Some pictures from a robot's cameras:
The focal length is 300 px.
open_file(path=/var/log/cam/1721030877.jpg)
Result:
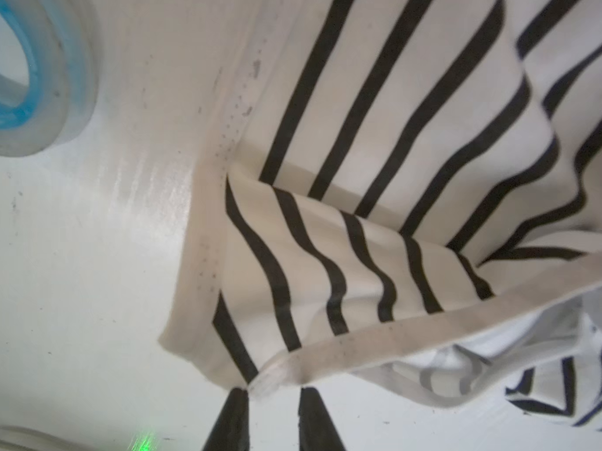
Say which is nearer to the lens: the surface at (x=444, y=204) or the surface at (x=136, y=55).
The surface at (x=136, y=55) is in front.
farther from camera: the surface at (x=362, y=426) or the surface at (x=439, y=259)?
The surface at (x=362, y=426) is the farther one.
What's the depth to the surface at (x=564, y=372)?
I'd say 129 mm.
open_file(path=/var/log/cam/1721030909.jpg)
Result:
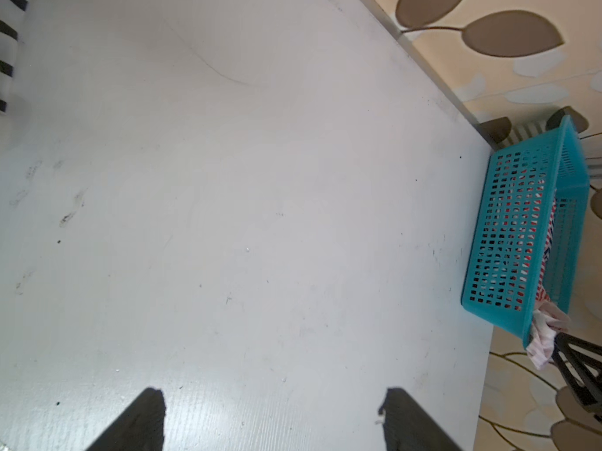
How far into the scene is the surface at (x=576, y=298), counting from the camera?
Roughly 643 mm.
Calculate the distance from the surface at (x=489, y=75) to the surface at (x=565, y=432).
They're about 648 mm apart.
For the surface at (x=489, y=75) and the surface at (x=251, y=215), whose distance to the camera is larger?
The surface at (x=489, y=75) lies farther out.
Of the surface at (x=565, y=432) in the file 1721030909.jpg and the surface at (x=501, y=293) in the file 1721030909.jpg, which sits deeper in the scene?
It's the surface at (x=565, y=432) in the file 1721030909.jpg.
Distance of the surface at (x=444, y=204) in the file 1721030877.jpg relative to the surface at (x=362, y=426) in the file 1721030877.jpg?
Around 133 mm, point to point.
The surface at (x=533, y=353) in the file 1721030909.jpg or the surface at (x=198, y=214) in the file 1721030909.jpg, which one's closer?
It looks like the surface at (x=198, y=214) in the file 1721030909.jpg is nearer.
